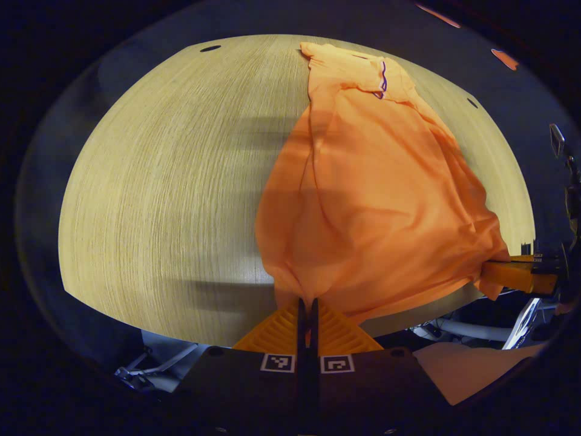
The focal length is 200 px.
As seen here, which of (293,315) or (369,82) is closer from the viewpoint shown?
(293,315)

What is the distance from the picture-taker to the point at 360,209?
160 mm

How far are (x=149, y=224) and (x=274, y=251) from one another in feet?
0.420

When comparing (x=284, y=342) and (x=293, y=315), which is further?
(x=293, y=315)

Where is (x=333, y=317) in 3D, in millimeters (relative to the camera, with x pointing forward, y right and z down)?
(109, 27, 73)

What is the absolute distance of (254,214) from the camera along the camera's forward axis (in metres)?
0.162

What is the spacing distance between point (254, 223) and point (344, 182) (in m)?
0.089

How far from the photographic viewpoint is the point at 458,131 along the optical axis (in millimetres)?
221

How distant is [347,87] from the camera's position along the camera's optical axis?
0.663 ft

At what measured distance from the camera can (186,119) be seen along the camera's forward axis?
18.3 cm

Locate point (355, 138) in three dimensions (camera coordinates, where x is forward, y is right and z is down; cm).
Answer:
(18.1, 6.7, -9.6)

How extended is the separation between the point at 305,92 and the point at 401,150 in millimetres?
148

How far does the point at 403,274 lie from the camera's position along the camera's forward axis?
0.504 ft

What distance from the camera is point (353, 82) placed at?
202 millimetres

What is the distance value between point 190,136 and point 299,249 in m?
0.179

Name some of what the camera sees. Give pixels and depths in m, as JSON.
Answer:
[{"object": "orange shirt", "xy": [374, 206], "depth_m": 0.163}]

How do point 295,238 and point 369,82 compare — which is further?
point 369,82

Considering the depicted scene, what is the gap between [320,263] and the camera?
145 millimetres
